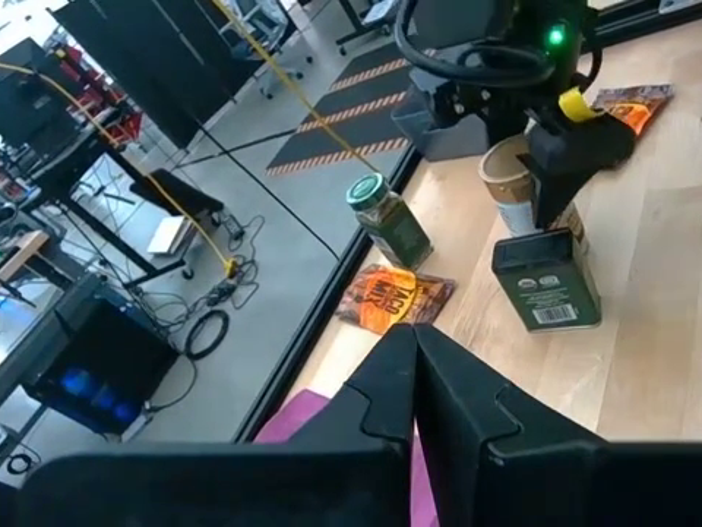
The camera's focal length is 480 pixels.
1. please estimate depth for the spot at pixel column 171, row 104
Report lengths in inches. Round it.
I'd estimate 202 inches.
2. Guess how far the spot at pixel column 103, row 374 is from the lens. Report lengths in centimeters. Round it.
Close to 227 centimeters.
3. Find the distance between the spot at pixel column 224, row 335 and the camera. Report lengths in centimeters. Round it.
Around 242 centimeters.
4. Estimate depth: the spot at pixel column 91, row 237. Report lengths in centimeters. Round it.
338 centimeters, roughly.
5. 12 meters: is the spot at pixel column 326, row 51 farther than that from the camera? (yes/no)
No.
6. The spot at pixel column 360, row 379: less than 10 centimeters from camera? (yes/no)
Yes.
